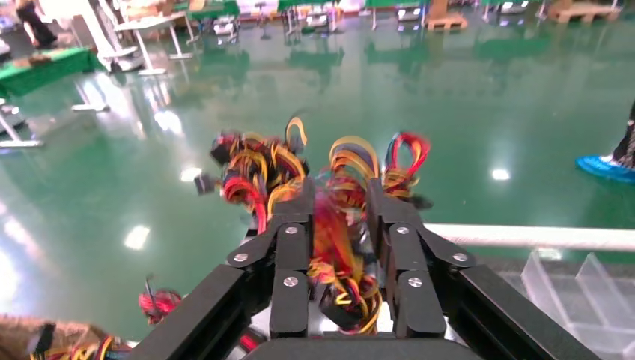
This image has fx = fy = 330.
The point at (x=466, y=157) appears at a camera distance of 2.25 m.
Measured point to point, the point at (x=532, y=145) and the point at (x=369, y=28) are 4.21 m apart.
The point at (x=395, y=40) sits 4.84 m from the camera.
The offset in depth of the point at (x=369, y=28) relative to the point at (x=532, y=145) is 3.38 m.
